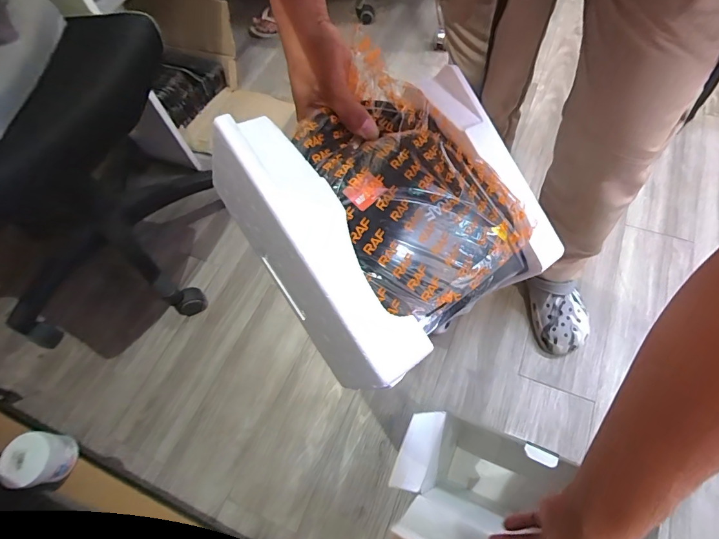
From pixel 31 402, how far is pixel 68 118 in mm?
595

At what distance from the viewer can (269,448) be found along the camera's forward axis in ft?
2.494

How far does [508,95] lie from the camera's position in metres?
0.573

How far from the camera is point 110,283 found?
0.954m

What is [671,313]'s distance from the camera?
26.5cm

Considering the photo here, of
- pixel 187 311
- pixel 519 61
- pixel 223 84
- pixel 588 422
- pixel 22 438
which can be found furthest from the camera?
pixel 223 84

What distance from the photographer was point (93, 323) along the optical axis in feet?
3.038

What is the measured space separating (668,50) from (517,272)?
0.261 meters

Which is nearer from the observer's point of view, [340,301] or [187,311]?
[340,301]

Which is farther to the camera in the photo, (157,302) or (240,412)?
(157,302)

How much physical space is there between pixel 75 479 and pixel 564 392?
2.895 ft

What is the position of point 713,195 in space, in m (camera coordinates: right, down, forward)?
(0.882, -0.184, 0.937)

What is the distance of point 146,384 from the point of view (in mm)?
839

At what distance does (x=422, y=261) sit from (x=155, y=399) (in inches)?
28.97

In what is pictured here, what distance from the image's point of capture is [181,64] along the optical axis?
4.044 feet

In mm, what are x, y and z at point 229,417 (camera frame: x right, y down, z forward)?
(-264, 302, 791)

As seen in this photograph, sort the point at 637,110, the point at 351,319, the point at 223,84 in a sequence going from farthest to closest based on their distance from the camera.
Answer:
the point at 223,84 → the point at 637,110 → the point at 351,319

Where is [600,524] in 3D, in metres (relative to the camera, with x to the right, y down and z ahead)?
(0.180, 0.191, 0.277)

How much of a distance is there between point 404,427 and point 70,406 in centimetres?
69.7

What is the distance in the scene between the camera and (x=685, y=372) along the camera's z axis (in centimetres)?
23.8

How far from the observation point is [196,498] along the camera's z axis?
717 mm

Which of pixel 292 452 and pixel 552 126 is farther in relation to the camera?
pixel 552 126

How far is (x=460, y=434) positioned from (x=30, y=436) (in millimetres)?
710
